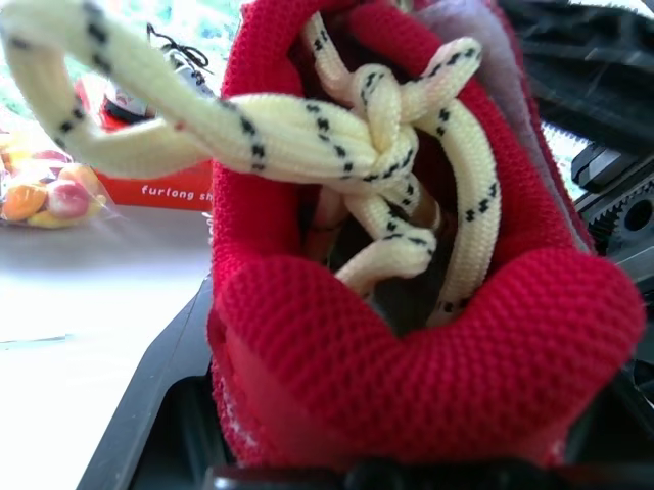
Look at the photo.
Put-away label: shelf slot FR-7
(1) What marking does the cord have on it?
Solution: It has small black dashes along its pale yellow surface.
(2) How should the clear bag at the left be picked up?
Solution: Grip the plastic gently so the bag doesn't tear and the colorful pieces inside don't spill.
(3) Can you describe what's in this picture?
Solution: A close-up shows a red mesh item with a knotted, pale yellow cord, with a clear bag of colorful pieces and a red printed box on a white surface behind it.
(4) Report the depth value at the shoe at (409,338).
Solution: about 2.3 inches
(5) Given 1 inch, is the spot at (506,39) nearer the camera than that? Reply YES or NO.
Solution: NO
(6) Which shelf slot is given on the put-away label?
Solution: Shelf slot FR-7
